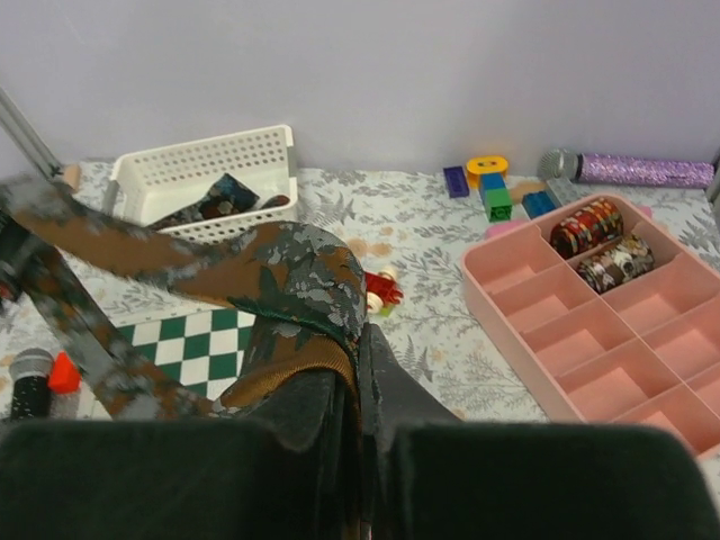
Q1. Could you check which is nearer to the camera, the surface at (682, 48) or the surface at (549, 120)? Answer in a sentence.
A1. Of the surface at (682, 48) and the surface at (549, 120), the lower depth value goes to the surface at (682, 48).

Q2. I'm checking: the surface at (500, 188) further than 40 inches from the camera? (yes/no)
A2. no

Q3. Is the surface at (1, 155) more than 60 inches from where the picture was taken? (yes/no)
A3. no

